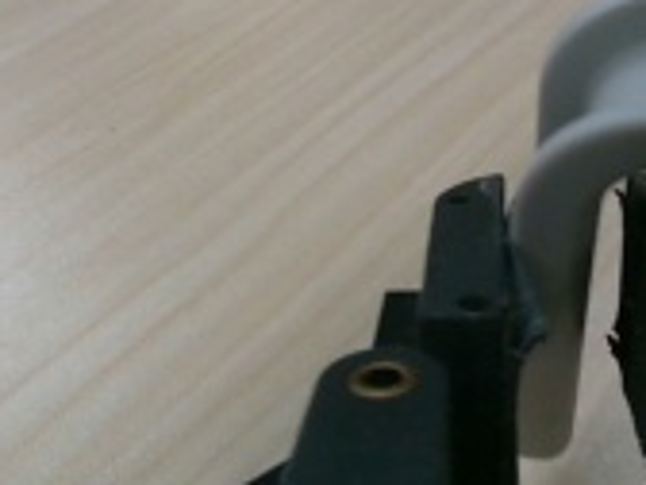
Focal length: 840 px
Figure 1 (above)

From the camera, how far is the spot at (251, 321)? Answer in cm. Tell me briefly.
About 18.1 cm.
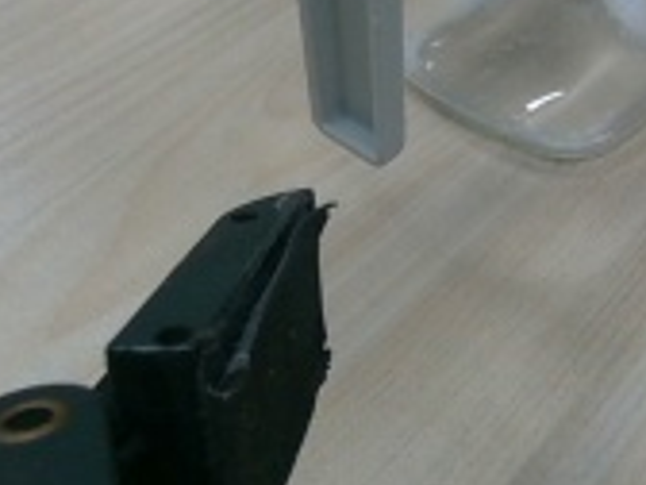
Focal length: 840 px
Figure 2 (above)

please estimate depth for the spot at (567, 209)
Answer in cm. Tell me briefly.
I'd say 18.3 cm.
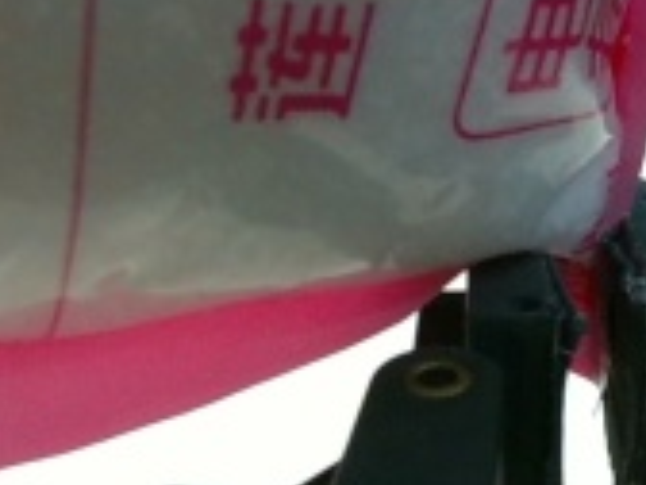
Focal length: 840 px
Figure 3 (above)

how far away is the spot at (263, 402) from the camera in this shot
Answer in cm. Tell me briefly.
Approximately 21.5 cm.
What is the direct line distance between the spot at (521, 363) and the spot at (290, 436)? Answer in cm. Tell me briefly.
Around 13.2 cm.
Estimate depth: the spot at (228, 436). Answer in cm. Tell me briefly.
Its depth is about 20.6 cm.
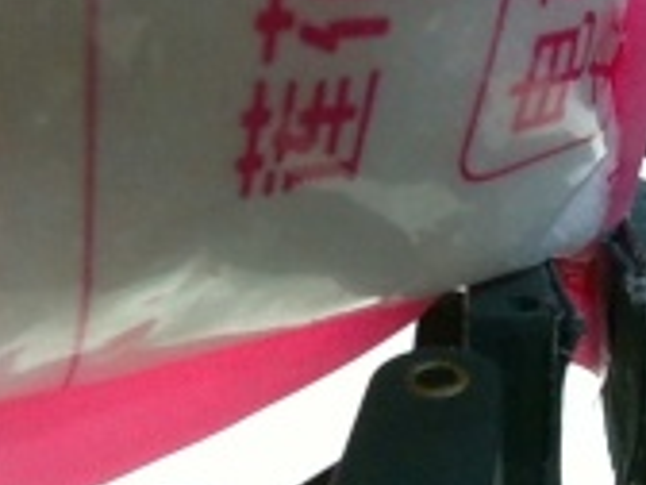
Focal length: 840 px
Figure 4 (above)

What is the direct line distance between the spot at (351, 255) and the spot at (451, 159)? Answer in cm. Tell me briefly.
My estimate is 1.3 cm.
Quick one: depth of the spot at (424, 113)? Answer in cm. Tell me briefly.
7.2 cm from the camera.
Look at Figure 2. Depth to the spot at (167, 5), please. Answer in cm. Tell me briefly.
Roughly 25.3 cm from the viewpoint.
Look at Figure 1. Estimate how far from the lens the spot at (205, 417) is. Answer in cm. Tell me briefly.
The spot at (205, 417) sits about 16.7 cm away.
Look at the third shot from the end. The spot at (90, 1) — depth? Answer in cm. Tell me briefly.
Depth: 25.8 cm.
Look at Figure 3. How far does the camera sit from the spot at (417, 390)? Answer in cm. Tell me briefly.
It's 7.2 cm away.
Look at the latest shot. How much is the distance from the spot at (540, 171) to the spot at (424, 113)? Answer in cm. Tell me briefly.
1.6 cm
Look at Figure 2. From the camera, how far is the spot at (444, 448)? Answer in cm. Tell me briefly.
I'd say 15.2 cm.
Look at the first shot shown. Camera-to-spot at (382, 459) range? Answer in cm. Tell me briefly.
I'd estimate 6.2 cm.
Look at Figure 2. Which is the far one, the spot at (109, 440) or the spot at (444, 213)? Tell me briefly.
The spot at (444, 213) sits farther back.
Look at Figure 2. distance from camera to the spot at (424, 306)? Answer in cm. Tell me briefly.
The depth is 17.2 cm.
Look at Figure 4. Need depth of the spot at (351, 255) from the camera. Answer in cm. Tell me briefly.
Estimated at 8.0 cm.
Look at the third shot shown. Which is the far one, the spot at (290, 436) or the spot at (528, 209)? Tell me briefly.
The spot at (290, 436) is the farther one.
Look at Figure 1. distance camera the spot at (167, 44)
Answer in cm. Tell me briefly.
Somewhere near 26.2 cm.
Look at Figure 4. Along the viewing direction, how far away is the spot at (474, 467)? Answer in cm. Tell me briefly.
Its depth is about 6.1 cm.
